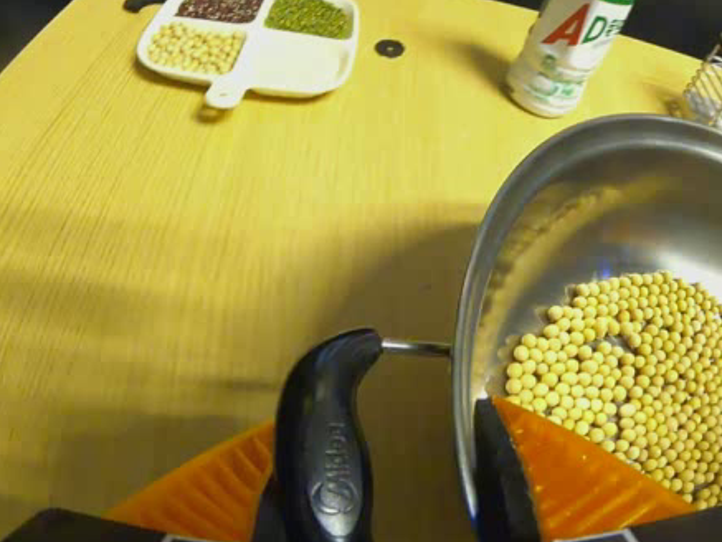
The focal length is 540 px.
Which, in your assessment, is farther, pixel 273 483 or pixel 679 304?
pixel 679 304

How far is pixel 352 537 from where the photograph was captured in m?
0.096

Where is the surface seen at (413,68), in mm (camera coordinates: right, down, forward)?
(44, -191, 410)

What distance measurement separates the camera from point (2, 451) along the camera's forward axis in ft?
0.624

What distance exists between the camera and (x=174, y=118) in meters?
0.323

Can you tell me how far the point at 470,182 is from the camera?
1.127ft

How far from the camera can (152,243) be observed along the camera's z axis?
270mm

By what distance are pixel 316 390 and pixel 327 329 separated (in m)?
0.150

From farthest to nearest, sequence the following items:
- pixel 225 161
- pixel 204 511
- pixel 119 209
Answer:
pixel 225 161 > pixel 119 209 > pixel 204 511

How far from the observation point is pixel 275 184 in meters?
0.310

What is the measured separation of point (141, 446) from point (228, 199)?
0.164 m

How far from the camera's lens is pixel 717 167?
0.649 ft

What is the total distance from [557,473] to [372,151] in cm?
28.1

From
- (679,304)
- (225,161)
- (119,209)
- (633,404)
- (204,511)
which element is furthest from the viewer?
(225,161)

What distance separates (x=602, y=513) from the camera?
0.086m

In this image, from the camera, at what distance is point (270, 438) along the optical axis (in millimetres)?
126

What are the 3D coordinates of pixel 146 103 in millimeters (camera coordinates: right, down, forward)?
(-150, -124, 325)

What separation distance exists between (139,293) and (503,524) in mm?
218

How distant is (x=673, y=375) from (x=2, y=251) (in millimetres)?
342

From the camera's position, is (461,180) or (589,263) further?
(461,180)

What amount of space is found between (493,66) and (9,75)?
1.373ft

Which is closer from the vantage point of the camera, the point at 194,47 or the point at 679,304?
the point at 679,304

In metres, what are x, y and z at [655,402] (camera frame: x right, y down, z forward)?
(0.124, 0.071, 0.198)
